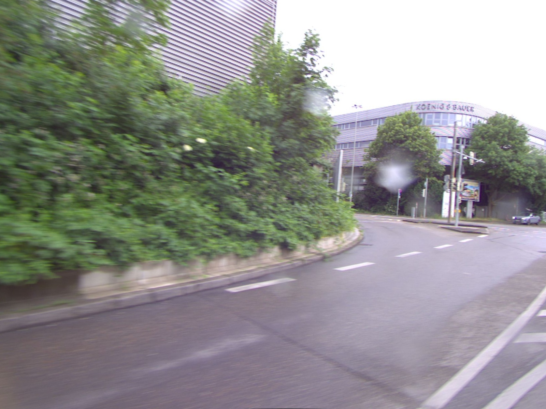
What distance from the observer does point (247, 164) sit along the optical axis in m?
9.05

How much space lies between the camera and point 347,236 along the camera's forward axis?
1314 cm

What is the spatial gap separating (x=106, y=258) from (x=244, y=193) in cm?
422

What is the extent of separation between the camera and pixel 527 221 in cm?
4127

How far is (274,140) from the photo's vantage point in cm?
1082

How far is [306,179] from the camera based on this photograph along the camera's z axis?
13.2 metres

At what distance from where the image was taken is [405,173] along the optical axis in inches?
1823

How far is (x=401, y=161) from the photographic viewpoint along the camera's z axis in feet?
154

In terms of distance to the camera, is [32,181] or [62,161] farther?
[62,161]

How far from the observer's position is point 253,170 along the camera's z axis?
8.34 m

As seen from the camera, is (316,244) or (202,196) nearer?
(202,196)

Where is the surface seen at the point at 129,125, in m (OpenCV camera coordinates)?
(-3.10, -1.65, 7.43)

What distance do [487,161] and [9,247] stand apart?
52799mm

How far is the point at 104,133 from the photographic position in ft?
22.7

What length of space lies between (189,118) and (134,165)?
1.89 m

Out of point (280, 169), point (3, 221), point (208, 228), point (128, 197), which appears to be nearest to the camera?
point (3, 221)

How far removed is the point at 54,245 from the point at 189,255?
1966 millimetres

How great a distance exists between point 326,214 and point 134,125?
22.3ft

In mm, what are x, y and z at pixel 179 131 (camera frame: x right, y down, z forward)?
(-2234, -1689, 8200)

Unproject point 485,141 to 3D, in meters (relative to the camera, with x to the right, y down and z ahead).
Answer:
(28.68, -8.13, 44.08)

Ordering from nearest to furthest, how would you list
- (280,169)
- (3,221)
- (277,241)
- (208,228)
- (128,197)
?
1. (3,221)
2. (128,197)
3. (208,228)
4. (277,241)
5. (280,169)

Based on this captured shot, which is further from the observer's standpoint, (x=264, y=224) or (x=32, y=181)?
(x=264, y=224)

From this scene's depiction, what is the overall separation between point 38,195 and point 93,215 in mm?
1242
